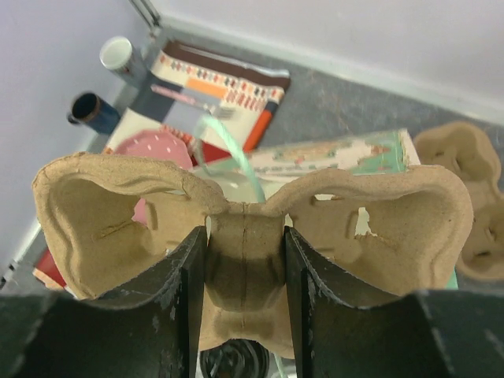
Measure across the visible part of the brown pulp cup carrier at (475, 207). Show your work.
Real size: about 21.5 cm
Edge pixels: (447, 124), (501, 279)
Size in the image = sqrt((501 - 447)^2 + (279 - 124)^2) = 164 px
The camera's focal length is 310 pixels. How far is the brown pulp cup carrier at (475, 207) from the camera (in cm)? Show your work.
Depth = focal length * real size / size in the image = 310 * 21.5 / 164 = 40.6 cm
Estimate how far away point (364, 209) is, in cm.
17.1
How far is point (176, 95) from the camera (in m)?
0.638
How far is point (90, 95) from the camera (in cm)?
60.4
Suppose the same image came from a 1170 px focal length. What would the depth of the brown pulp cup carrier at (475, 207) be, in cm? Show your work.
Depth = focal length * real size / size in the image = 1170 * 21.5 / 164 = 153.4 cm
